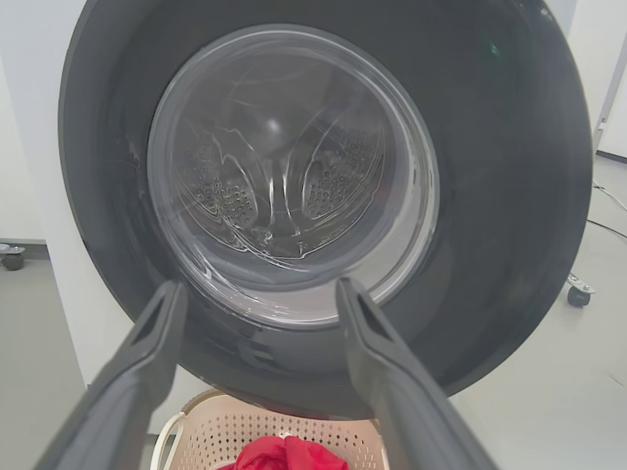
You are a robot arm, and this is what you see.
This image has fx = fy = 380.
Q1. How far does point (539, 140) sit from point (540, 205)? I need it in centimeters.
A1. roughly 4.4 cm

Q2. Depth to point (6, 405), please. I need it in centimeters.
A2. roughly 53.3 cm

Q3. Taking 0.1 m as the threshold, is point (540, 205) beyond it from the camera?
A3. yes

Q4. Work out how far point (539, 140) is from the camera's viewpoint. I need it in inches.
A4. roughly 10.9 in

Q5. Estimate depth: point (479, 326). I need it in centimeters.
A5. roughly 31.0 cm

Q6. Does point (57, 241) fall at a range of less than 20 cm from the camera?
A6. no

